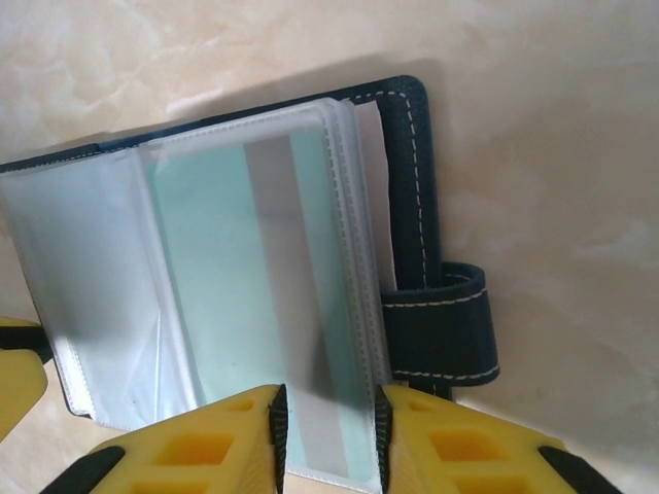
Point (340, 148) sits 3.2 in from the camera.
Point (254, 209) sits 3.7 in from the camera.
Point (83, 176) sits 4.7 in from the camera.
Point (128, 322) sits 5.1 in from the camera.
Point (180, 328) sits 4.6 in from the camera.
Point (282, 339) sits 3.9 in from the camera.
